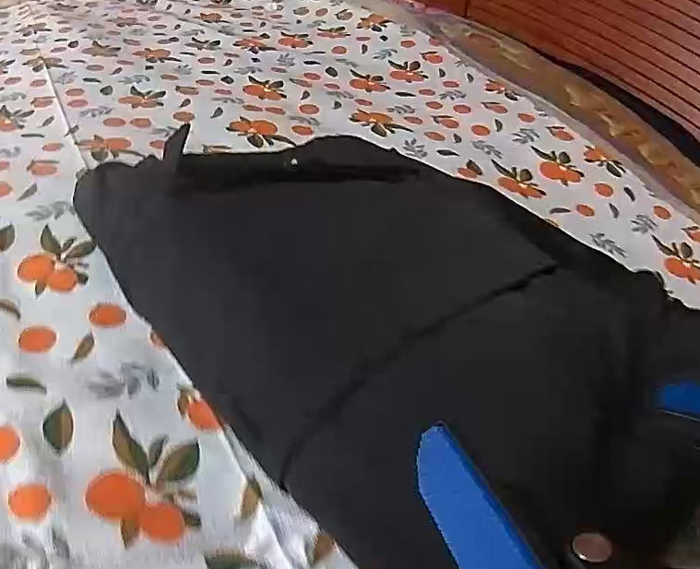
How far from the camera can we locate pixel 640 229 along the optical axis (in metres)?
0.503

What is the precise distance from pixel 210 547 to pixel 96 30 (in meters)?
0.732

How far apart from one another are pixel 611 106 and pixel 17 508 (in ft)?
2.658

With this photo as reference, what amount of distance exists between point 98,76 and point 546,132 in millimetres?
511

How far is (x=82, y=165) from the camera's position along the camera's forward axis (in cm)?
40.1

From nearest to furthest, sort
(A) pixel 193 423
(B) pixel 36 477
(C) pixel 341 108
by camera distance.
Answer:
(B) pixel 36 477 < (A) pixel 193 423 < (C) pixel 341 108

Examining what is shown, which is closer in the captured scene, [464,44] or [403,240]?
[403,240]

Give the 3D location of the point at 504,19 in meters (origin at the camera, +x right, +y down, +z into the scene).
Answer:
(0.332, -0.509, 1.015)

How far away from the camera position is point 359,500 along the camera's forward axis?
18.2 cm

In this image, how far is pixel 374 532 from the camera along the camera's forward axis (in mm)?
177

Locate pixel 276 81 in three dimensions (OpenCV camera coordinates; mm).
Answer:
(-79, -236, 628)

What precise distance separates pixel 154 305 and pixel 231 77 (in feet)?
1.461

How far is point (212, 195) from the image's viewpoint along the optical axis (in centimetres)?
28.1

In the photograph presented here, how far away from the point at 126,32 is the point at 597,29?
2.548ft

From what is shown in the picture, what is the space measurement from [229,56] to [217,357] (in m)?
0.558

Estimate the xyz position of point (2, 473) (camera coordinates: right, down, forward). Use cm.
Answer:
(-14.3, 8.3, 19.8)

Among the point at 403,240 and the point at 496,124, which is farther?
the point at 496,124

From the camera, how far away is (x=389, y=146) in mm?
552

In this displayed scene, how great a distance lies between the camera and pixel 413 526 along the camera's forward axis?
0.171m

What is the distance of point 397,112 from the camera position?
2.038 feet

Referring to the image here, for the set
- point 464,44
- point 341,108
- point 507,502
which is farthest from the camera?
point 464,44

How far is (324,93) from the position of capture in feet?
2.054

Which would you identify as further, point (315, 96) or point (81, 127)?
point (315, 96)
